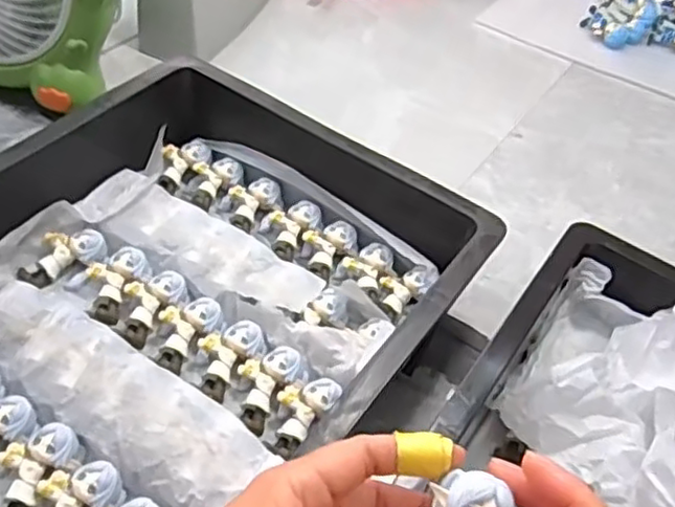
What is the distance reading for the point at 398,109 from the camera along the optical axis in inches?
28.05

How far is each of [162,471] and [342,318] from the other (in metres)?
0.168

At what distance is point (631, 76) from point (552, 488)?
0.656 metres

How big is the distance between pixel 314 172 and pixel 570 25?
44.2 cm

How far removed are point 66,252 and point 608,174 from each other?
50.3 centimetres

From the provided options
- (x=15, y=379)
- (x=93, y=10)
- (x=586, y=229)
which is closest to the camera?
(x=15, y=379)

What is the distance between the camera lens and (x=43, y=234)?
1.647 ft

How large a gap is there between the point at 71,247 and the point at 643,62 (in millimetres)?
670

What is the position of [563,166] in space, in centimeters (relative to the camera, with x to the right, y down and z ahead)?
(22.3, -8.6, 67.9)

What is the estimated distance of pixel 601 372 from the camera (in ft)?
1.463

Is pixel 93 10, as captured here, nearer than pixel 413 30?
Yes

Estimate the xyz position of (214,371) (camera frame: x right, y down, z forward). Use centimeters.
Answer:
(-8.1, 7.7, 44.7)

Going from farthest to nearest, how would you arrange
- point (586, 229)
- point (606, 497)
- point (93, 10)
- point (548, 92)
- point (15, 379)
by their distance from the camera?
point (548, 92) > point (93, 10) > point (586, 229) > point (15, 379) > point (606, 497)

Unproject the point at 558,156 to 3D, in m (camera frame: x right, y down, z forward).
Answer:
(0.220, -0.096, 0.687)

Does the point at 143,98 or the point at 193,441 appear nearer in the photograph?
the point at 193,441

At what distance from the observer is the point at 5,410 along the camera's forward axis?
40.5cm

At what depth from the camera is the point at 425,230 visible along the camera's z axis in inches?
21.94

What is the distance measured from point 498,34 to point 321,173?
1.197ft

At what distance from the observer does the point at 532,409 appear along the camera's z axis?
0.415 m

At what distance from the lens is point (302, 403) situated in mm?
435

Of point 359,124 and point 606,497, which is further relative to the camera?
point 359,124

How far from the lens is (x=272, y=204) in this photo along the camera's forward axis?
555 mm

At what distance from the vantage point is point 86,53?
0.597m
